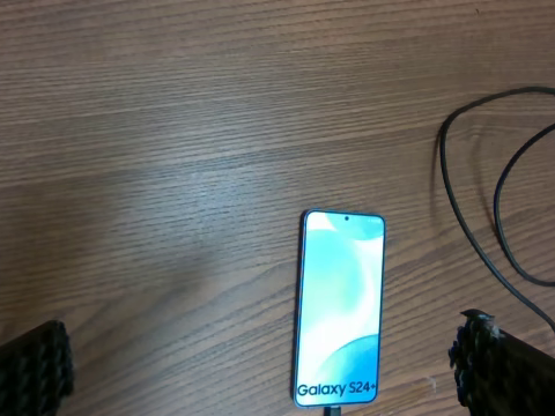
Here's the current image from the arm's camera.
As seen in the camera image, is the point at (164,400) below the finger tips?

Yes

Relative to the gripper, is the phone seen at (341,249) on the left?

No

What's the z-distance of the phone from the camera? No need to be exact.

31 centimeters

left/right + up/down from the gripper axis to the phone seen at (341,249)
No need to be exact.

Right 7 centimeters, down 9 centimeters

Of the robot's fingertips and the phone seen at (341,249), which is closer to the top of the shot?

The phone seen at (341,249)

